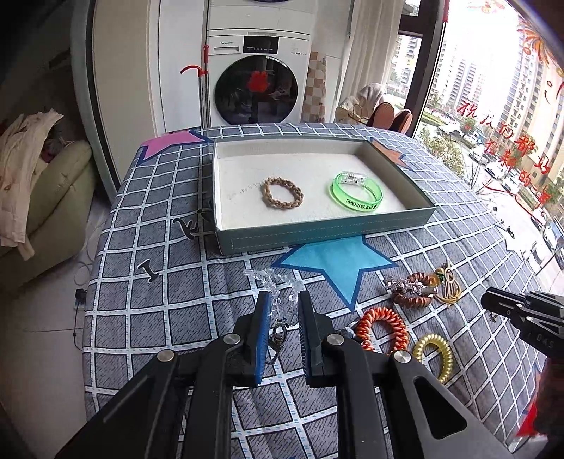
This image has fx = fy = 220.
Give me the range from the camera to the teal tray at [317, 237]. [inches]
Roughly 9.0 inches.
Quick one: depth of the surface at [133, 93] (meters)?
Roughly 0.591 meters.
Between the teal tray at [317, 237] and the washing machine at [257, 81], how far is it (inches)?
Roughly 47.1 inches.
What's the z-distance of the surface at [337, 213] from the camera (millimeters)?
Roughly 269 millimeters.
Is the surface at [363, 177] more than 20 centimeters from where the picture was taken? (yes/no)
Yes.
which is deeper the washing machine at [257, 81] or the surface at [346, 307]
The washing machine at [257, 81].
